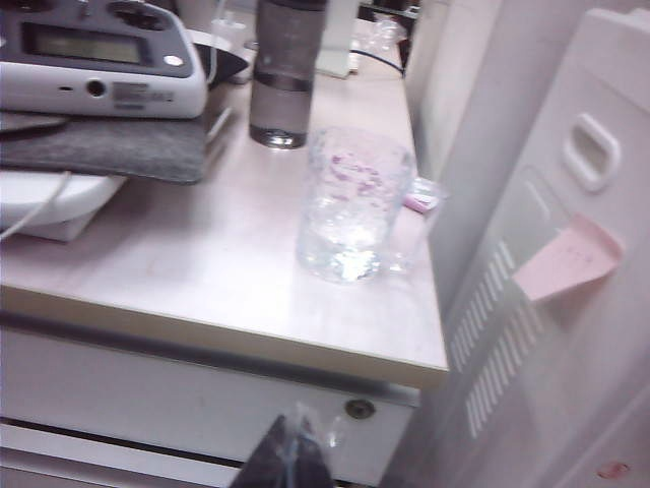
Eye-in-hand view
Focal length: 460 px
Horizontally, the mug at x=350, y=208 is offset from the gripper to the right.
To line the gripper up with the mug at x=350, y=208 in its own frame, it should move 2 cm to the right and 5 cm down.
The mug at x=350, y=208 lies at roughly 32 cm from the camera.
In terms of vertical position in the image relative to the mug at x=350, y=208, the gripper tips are further down.
